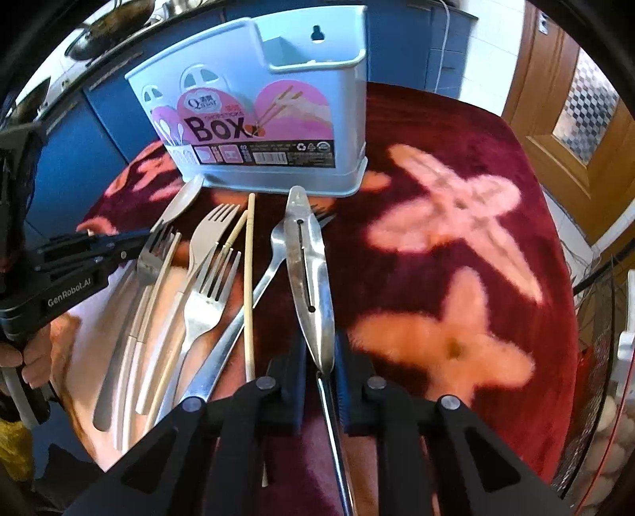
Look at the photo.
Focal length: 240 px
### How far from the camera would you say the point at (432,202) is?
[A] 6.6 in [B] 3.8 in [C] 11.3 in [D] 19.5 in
A

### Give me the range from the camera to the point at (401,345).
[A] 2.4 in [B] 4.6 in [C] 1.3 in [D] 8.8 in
B

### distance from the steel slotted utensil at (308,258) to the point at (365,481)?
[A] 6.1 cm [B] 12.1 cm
B

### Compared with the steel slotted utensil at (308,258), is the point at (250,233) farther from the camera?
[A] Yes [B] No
A

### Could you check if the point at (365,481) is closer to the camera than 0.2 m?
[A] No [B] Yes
B

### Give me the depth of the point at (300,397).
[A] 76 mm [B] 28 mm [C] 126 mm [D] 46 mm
A

